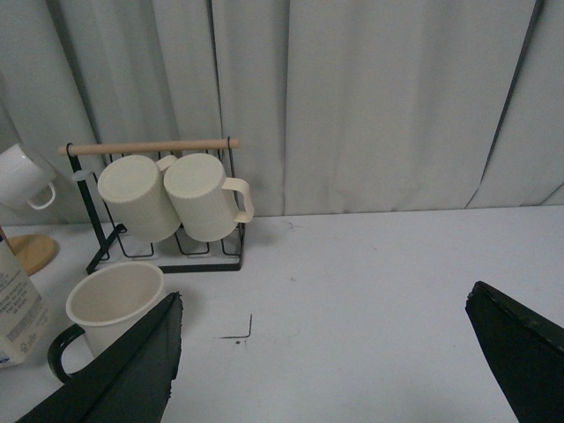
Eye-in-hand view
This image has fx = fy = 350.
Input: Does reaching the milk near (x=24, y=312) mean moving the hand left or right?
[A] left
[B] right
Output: A
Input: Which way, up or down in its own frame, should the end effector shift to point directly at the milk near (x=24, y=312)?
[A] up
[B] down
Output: B
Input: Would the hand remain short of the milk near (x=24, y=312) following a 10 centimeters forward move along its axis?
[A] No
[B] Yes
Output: B
